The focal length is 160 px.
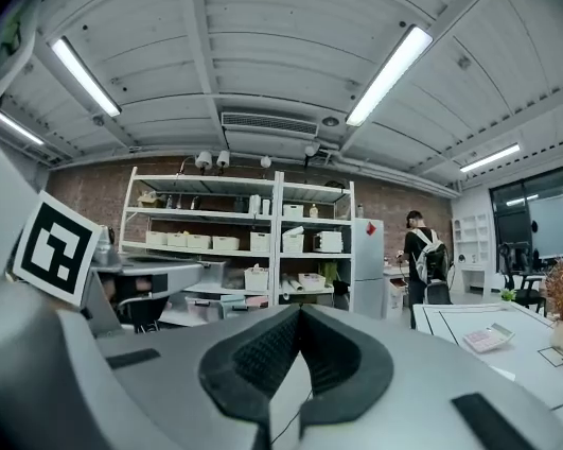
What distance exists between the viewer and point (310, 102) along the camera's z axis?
1.708m

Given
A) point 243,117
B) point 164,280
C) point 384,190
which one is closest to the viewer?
point 164,280

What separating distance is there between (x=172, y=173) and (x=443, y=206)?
19.804ft

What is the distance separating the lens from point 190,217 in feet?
6.631

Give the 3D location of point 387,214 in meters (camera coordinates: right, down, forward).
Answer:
(2.048, -0.202, 2.711)

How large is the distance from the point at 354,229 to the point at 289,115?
5.792ft

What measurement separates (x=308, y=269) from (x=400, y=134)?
8.394ft

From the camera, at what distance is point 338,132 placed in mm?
2159

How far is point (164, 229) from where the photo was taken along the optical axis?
222.5 centimetres

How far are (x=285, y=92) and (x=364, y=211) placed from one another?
2.261 meters

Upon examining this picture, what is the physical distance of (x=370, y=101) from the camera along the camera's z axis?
1.156 metres

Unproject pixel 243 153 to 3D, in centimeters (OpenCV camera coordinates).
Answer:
(-61.3, -111.4, 240.1)

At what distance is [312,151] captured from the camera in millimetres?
2036

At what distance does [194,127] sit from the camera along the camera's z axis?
2.223 m

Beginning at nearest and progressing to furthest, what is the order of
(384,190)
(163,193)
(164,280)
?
(164,280), (163,193), (384,190)

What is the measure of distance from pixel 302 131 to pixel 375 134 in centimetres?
119.2

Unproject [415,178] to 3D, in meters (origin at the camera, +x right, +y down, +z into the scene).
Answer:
(2.597, -0.930, 2.459)

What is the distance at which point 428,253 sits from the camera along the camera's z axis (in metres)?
1.240

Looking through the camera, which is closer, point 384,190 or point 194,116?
point 194,116

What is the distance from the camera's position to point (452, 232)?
2853mm

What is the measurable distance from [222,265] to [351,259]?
1.498 metres

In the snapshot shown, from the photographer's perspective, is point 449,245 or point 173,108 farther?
point 449,245
